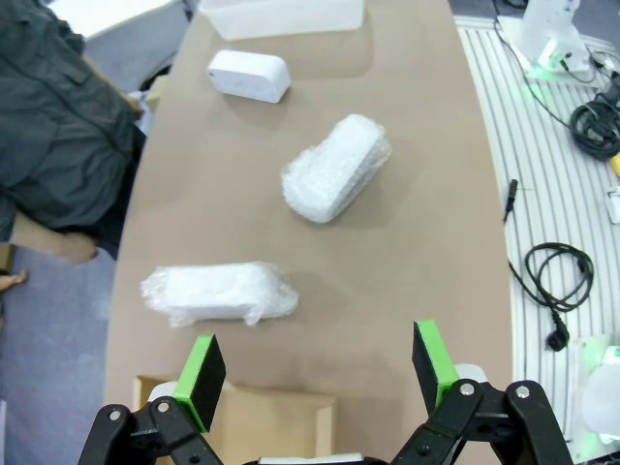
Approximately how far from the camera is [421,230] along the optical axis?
466mm

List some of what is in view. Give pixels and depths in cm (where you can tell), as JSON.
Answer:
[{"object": "bare white unwrapped clock", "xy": [249, 74], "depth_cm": 51.4}, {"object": "clear plastic tub", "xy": [282, 15]}, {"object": "floor", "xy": [48, 354], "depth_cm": 150.4}]

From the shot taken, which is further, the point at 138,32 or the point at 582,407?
the point at 138,32

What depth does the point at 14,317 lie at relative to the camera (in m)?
1.617

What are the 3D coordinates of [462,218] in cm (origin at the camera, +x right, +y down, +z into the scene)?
(21.0, -2.7, 46.1)

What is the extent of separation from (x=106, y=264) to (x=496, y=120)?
1778 mm

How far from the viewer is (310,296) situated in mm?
461

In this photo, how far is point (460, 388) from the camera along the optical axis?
0.091 m

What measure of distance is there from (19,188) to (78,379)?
4.557 feet

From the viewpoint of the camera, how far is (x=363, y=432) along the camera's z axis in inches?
15.49

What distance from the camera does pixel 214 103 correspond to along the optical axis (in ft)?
1.964

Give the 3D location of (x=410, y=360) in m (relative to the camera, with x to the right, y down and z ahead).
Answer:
(0.124, 0.155, 0.414)

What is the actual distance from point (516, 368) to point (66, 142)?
91.0 centimetres

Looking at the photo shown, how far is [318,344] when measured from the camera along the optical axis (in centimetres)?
43.9

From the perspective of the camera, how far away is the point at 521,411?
0.077 metres

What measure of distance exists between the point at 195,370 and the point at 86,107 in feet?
2.271

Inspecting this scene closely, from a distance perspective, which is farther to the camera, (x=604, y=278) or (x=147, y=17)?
(x=147, y=17)

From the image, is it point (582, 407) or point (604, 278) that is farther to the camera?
point (604, 278)
